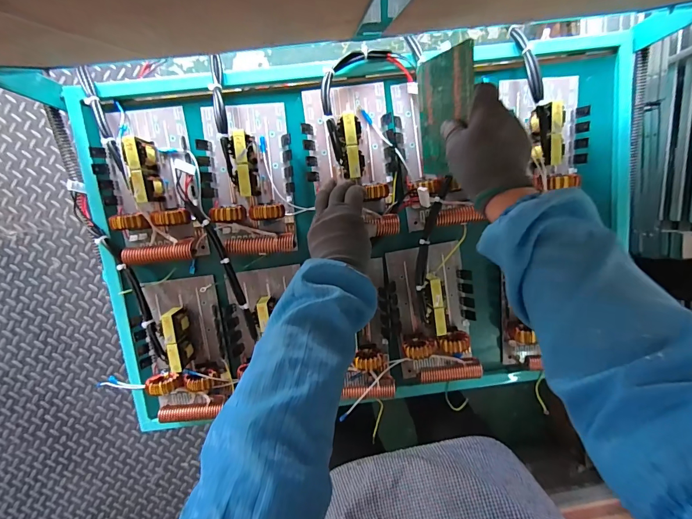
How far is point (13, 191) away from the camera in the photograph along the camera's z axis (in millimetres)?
939

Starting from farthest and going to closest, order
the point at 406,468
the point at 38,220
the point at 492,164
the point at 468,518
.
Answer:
the point at 38,220, the point at 406,468, the point at 468,518, the point at 492,164

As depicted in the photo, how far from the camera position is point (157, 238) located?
21.39 inches

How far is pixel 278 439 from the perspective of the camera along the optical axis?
25.9cm

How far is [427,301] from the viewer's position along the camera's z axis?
0.55 m

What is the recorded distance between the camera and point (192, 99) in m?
0.54

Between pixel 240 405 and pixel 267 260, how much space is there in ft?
1.03

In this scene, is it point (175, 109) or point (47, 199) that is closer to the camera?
point (175, 109)

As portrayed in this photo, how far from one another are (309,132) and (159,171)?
23.4 cm

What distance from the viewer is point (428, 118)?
49.3cm

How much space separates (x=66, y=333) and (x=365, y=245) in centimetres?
100.5

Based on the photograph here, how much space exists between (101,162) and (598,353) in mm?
651

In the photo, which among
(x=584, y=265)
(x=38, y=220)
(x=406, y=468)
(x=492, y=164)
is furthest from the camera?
(x=38, y=220)

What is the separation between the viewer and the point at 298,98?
0.55 metres

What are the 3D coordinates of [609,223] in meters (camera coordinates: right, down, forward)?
(0.449, -0.062, 0.606)

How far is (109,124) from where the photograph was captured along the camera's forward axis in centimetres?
50.2

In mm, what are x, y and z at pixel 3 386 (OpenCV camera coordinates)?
(-984, 363, 1023)

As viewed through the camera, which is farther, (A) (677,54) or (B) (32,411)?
(B) (32,411)

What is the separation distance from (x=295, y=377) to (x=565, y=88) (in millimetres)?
610

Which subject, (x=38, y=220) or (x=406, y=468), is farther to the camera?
(x=38, y=220)

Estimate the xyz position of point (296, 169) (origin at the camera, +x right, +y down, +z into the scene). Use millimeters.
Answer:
(-77, -140, 555)

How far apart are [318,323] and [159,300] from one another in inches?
13.59

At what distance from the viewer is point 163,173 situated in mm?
543
